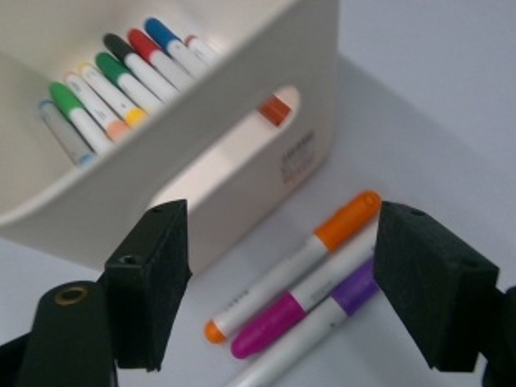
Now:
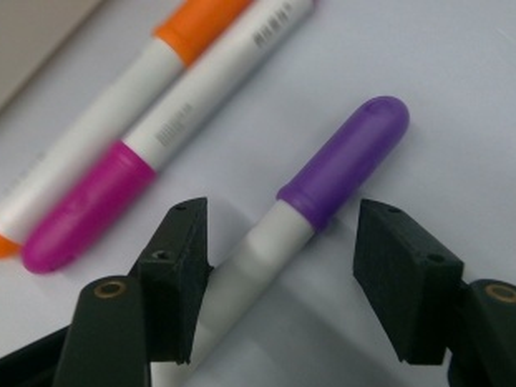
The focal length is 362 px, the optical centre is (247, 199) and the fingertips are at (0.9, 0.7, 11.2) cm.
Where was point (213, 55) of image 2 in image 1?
[346, 252]
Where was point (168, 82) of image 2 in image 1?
[319, 260]
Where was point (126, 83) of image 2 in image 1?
[295, 260]
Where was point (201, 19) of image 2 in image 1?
[341, 228]
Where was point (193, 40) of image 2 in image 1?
[335, 240]
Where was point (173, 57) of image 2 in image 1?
[323, 247]
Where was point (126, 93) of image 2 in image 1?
[295, 265]
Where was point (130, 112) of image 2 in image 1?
[296, 275]
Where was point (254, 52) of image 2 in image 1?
[369, 254]
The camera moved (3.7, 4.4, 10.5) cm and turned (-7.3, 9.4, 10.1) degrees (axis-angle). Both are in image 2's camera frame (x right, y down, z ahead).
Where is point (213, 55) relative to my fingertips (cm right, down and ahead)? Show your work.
Match in image 1: (346, 252)
Lens distortion: small
With the camera's turn undone = (346, 252) rotated by (7.3, -9.4, -10.1) degrees = (287, 192)
Shift in y = 192 - 55 = 137 px
Pixels from centre = 192 - 199 = -7 px
Depth = (focal length * move down - pixels from centre * move ahead) / shift = (362 * 4.4 - (-7) * 10.5) / 137 = (1592.8 - (-73.5)) / 137 = 1666.3 / 137 = 12.2 cm
Right of the camera = (x - centre x) * depth / focal length = (213 - 247) * 12.2 / 362 = -1.1 cm
Down from the camera = (y - centre y) * depth / focal length = (55 - 199) * 12.2 / 362 = -4.9 cm
From the fingertips = (right, down, depth) - fingertips = (-1.1, -4.9, 12.2) - (0.9, 0.7, 11.2) = (-2.0, -5.6, 1.0) cm
Between the fingers? no
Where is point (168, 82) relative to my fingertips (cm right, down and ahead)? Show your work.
Match in image 1: (319, 260)
Lens distortion: small
With the camera's turn undone = (319, 260) rotated by (7.3, -9.4, -10.1) degrees = (264, 205)
Shift in y = 205 - 82 = 123 px
Pixels from centre = 205 - 199 = 6 px
Depth = (focal length * move down - pixels from centre * move ahead) / shift = (362 * 4.4 - 6 * 10.5) / 123 = (1592.8 - 63) / 123 = 1529.8 / 123 = 12.4 cm
Right of the camera = (x - centre x) * depth / focal length = (168 - 247) * 12.4 / 362 = -2.7 cm
Down from the camera = (y - centre y) * depth / focal length = (82 - 199) * 12.4 / 362 = -4.0 cm
From the fingertips = (right, down, depth) - fingertips = (-2.7, -4.0, 12.4) - (0.9, 0.7, 11.2) = (-3.6, -4.7, 1.2) cm
Between the fingers? no
